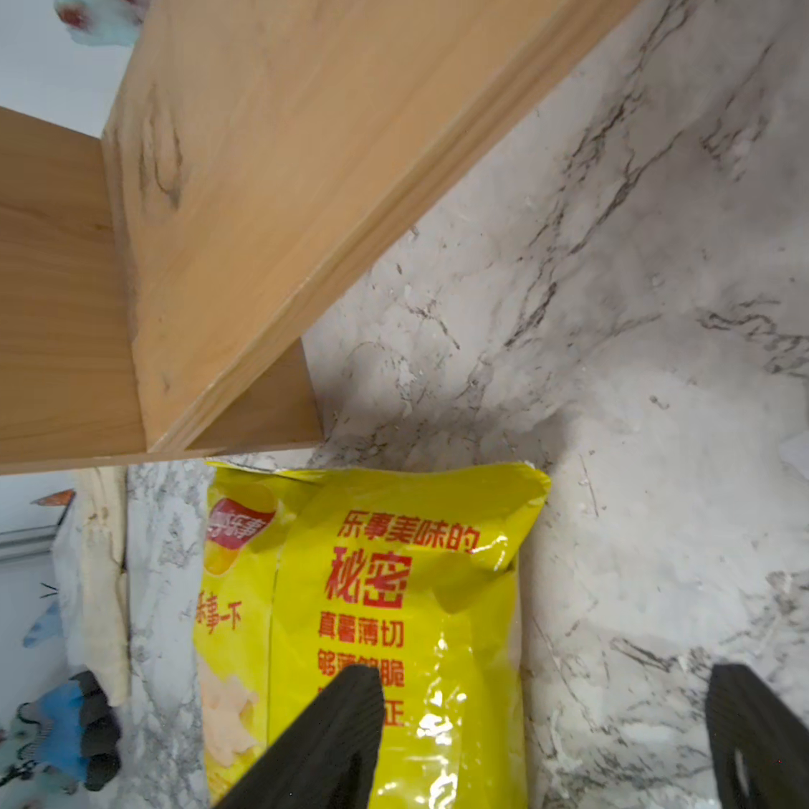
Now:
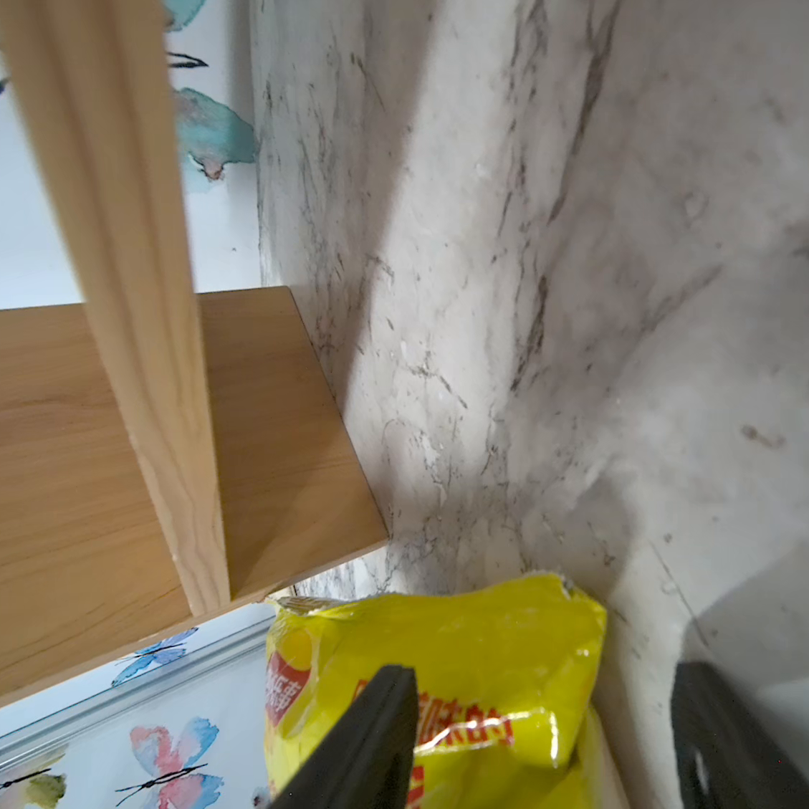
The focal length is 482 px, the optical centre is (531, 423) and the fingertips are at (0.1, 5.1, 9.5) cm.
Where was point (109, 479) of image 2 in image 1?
[75, 305]
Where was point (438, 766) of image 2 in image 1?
[427, 558]
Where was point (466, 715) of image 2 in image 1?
[451, 528]
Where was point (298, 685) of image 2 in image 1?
[262, 521]
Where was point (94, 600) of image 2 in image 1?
[54, 410]
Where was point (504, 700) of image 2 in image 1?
[476, 524]
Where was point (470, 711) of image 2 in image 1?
[454, 527]
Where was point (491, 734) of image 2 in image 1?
[462, 544]
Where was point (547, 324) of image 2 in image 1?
[548, 311]
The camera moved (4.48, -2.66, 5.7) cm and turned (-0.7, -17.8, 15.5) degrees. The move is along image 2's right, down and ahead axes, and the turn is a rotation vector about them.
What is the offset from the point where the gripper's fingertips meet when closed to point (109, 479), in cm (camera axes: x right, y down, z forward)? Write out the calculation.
In image 1: (75, 305)
Lens distortion: small
Corrected for the turn = (75, 305) rotated by (0.7, 17.8, -15.5) degrees = (287, 407)
Shift in x = 287 - 109 = 178 px
Pixels from centre = 287 - 531 = -244 px
Depth = (focal length × move right - pixels from centre × move ahead) / shift = (482 × 4.48 - (-244) × 5.7) / 178 = (2159.36 - (-1390.8)) / 178 = 3550.16 / 178 = 19.9 cm
Right of the camera ≈ -17.5 cm
Down from the camera ≈ 2.1 cm
From the fingertips = (right, down, depth) - fingertips = (-17.5, 2.1, 19.9) - (0.1, 5.1, 9.5) = (-17.6, -3.0, 10.4) cm
Between the fingers? no
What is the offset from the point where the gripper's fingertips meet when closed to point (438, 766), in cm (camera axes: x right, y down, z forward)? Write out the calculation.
In image 1: (427, 558)
Lens distortion: small
Corrected for the turn = (427, 558) rotated by (0.7, 17.8, -15.5) degrees = (615, 553)
Shift in y = 553 - 766 = -213 px
Pixels from centre = 553 - 423 = 130 px
Depth = (focal length × move down - pixels from centre × move ahead) / shift = (482 × (-2.66) - 130 × 5.7) / (-213) = (-1282.12 - 741) / (-213) = -2023.12 / (-213) = 9.5 cm
Right of the camera ≈ -1.8 cm
Down from the camera ≈ 6.3 cm
From the fingertips = (right, down, depth) - fingertips = (-1.8, 6.3, 9.5) - (0.1, 5.1, 9.5) = (-1.9, 1.2, 0.0) cm
Between the fingers? maybe
